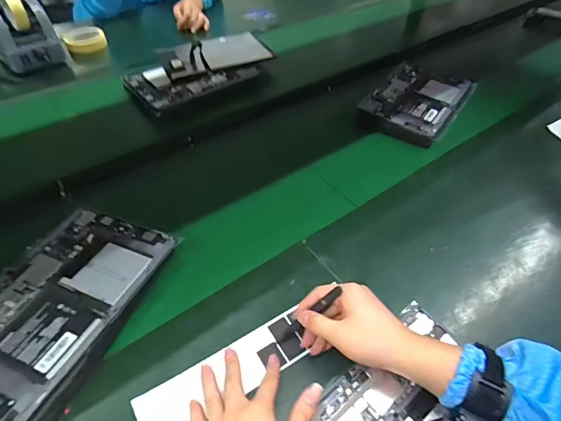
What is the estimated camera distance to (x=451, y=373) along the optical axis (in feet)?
1.159

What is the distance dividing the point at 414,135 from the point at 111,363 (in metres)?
0.606

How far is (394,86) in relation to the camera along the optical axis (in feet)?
2.689

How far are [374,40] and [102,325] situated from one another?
1511 mm

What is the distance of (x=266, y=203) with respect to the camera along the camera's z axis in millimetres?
644

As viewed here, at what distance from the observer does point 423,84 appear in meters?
0.821

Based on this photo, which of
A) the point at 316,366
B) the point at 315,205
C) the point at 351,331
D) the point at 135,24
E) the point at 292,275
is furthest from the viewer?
the point at 135,24

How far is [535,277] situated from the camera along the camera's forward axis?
1.742 ft

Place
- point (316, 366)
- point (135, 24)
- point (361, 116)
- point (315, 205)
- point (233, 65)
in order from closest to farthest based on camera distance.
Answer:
point (316, 366)
point (315, 205)
point (361, 116)
point (233, 65)
point (135, 24)

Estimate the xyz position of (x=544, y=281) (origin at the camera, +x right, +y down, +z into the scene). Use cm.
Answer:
(37.7, 10.1, 53.2)

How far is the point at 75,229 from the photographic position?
0.553 metres

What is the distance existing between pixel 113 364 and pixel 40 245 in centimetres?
20.2

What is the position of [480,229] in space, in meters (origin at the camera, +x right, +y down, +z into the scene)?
(0.311, 0.029, 0.581)

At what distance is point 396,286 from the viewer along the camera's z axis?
1.717 feet

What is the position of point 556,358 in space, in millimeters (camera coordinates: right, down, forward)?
(257, 137, 347)

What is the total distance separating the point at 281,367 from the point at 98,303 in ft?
0.749

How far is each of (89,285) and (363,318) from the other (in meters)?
0.331

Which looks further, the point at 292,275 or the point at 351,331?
the point at 292,275

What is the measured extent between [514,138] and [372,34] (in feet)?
3.072

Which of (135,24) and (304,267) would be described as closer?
(304,267)

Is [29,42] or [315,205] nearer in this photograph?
[315,205]

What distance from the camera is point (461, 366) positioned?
0.354 metres

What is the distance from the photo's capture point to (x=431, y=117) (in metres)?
0.747
